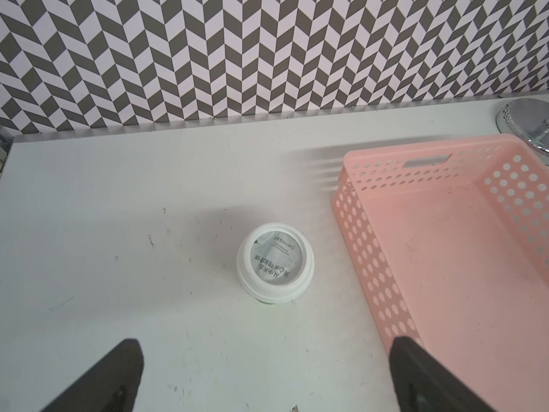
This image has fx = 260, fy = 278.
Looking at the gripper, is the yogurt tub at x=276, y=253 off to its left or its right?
I'm going with right.
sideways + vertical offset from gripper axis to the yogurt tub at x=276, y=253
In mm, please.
In the gripper frame, pointing the fingers straight at the yogurt tub at x=276, y=253 calls for a shift of 24 millimeters to the right and 72 millimeters down.
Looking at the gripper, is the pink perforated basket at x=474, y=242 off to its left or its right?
I'm going with right.
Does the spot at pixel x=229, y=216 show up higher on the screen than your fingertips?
Yes.
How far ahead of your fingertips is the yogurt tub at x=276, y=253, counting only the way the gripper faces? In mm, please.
Still 138 millimeters.
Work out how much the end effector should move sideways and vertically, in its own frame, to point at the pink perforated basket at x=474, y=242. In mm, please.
Shift 300 millimeters to the right and 122 millimeters down.
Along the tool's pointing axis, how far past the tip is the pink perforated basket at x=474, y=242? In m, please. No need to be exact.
Still 0.22 meters.
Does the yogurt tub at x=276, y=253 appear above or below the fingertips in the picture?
The yogurt tub at x=276, y=253 appears above the fingertips in the picture.
